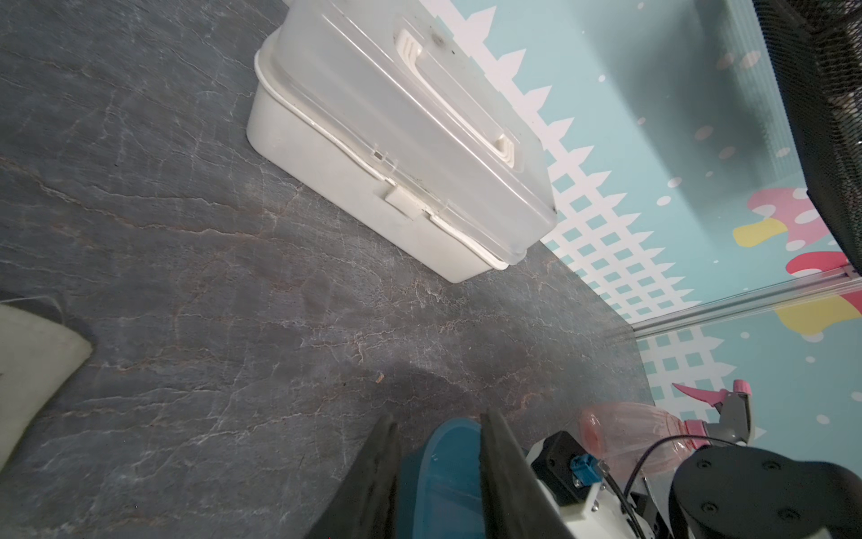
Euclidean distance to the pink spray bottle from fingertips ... 16.5 inches
